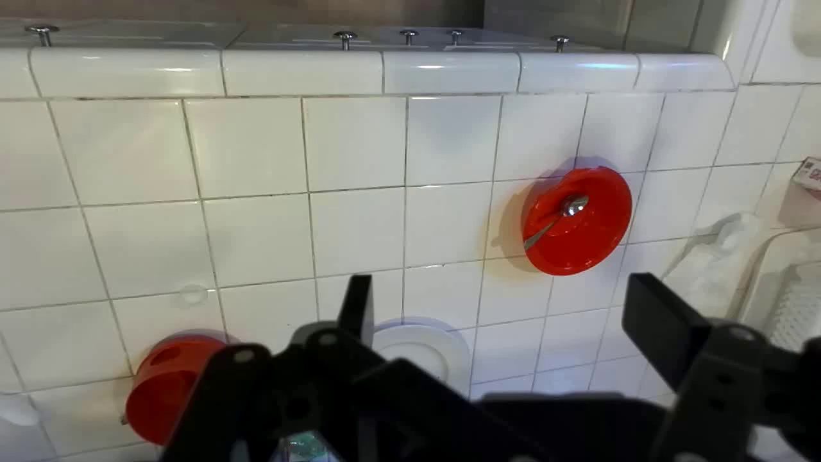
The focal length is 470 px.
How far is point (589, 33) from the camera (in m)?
0.77
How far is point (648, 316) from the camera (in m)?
0.14
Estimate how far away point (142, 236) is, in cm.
49.7
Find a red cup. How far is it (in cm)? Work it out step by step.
Location: (172, 366)
Edge pixels: (136, 432), (194, 336)
Span in the image = √((194 - 136)² + (432 - 336)²) = 112 px
Actual span ≈ 12.2 cm
Depth = focal length × actual span / span in the image = 470 × 12.2 / 112 = 51.2 cm
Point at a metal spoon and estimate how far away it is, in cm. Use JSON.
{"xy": [574, 204], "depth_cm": 58.9}
